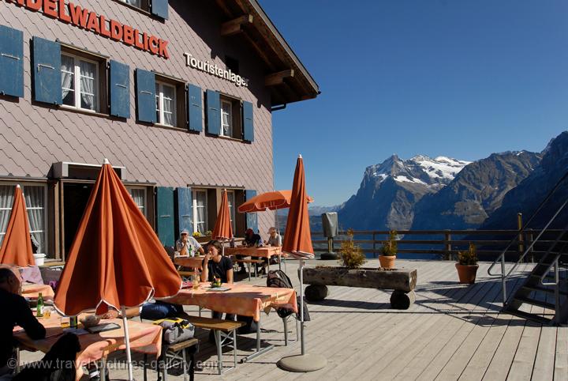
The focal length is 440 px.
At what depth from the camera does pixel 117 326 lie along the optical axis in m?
4.16

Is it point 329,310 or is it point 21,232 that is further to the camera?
point 329,310

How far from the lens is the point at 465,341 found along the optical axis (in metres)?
5.69

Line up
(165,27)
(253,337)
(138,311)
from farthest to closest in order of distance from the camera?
(165,27) → (253,337) → (138,311)

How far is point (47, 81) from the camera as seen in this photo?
8.70 m

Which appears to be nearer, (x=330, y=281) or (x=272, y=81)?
(x=330, y=281)

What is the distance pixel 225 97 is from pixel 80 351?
11094 mm

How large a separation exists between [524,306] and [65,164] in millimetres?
8974

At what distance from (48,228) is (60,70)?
124 inches

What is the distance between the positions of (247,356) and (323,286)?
3.60 meters

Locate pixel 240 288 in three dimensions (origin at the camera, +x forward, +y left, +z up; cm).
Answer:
(592, 59, -132)

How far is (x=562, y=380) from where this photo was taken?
168 inches

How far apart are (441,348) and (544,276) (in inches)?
106

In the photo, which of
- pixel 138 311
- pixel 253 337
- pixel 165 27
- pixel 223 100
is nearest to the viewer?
pixel 138 311

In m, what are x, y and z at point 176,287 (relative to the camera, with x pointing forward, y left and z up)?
(3.64, 0.89, -0.80)

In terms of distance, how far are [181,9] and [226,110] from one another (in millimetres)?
3205

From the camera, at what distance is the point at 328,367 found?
488cm

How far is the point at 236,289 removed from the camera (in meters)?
5.86

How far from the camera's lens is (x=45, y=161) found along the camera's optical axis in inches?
340

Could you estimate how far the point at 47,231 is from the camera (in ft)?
28.6

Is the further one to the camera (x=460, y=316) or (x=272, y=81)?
(x=272, y=81)

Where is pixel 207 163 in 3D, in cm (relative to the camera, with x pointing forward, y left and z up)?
(1263, 218, 78)

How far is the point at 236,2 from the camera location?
1303 centimetres
